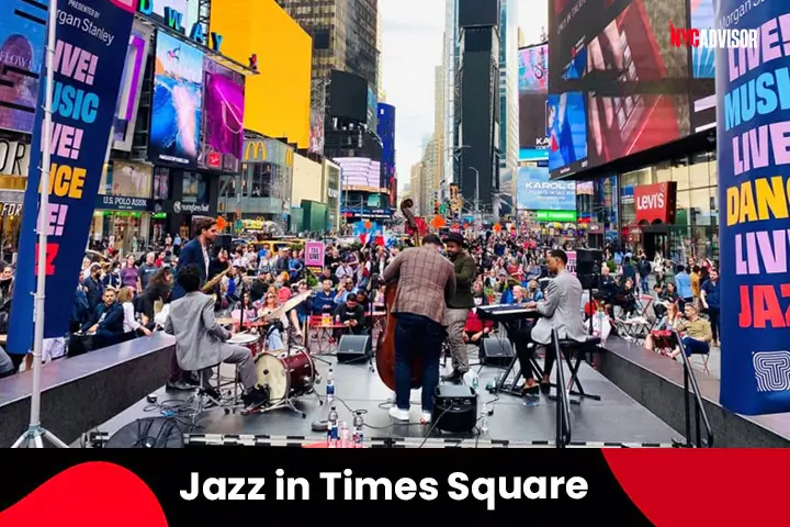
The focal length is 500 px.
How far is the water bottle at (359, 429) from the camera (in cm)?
510.7
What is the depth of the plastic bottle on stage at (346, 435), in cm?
452.7
